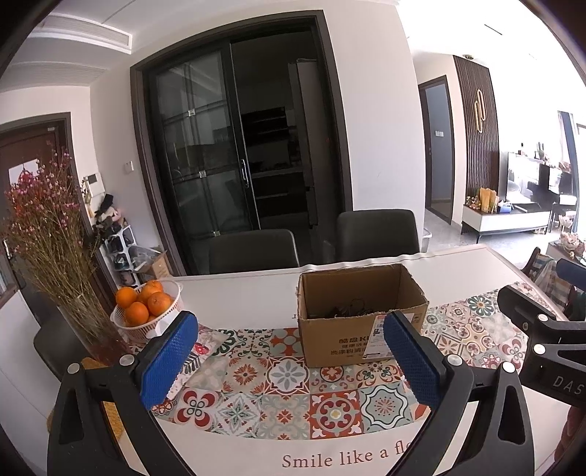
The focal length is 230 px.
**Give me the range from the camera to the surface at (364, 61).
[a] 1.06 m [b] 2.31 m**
a

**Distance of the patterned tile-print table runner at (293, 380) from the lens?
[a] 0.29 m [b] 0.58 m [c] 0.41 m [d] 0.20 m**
c

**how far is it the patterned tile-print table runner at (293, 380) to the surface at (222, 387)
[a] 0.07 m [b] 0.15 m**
b

